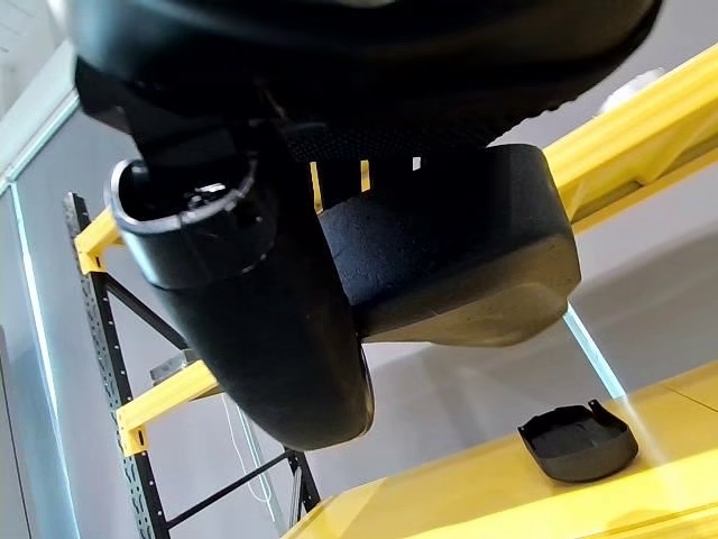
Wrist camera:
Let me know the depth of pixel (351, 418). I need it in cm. Pixel (351, 418) sits about 9.1 cm away.
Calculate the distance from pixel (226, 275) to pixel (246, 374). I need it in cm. Best guess: 2.5 cm.
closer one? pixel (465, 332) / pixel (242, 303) Pixel (242, 303) is the nearer one.
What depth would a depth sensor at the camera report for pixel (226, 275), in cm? That's 6.0 cm.
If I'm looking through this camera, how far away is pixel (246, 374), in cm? Approximately 7.4 cm.
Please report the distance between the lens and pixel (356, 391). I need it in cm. Somewhere near 8.8 cm.
